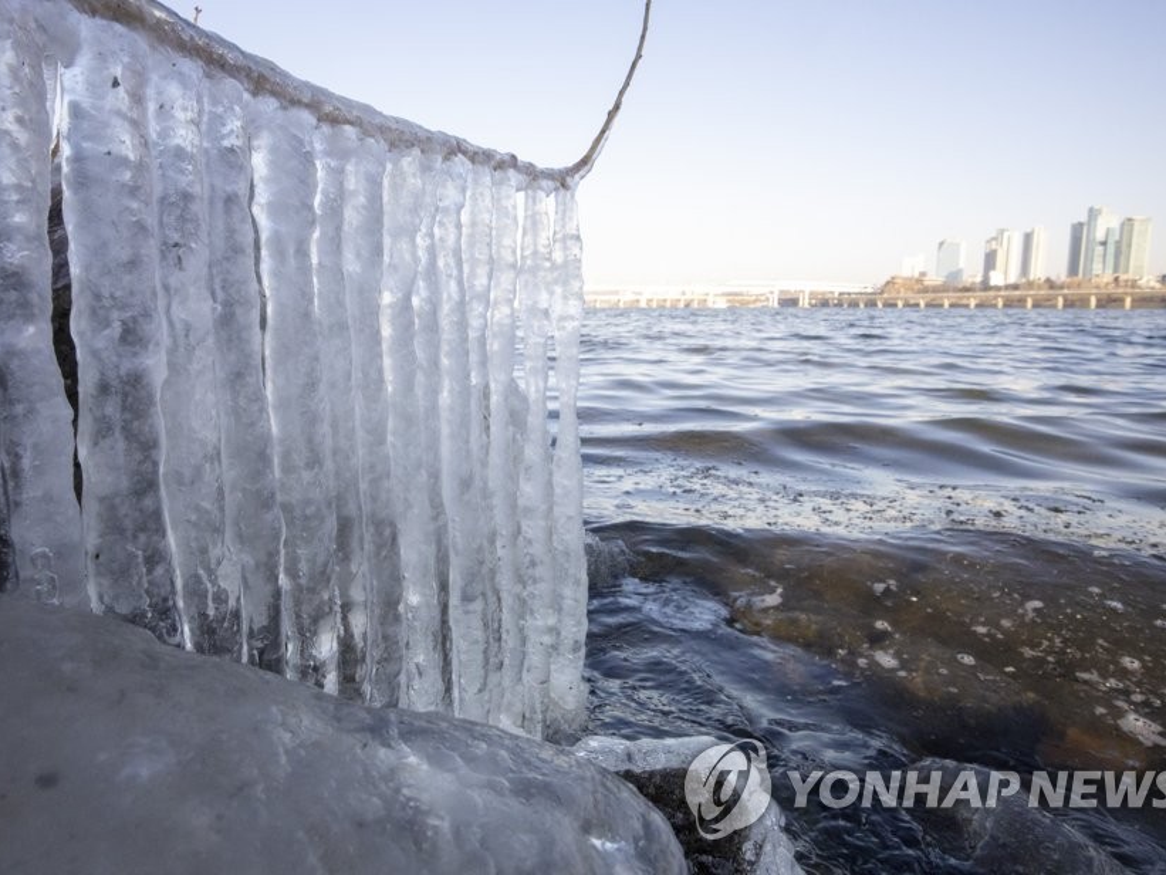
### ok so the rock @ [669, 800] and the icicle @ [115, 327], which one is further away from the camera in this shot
The rock

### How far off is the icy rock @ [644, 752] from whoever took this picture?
Roughly 0.814 meters

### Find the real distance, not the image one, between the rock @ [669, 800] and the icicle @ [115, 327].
Roughly 0.571 meters

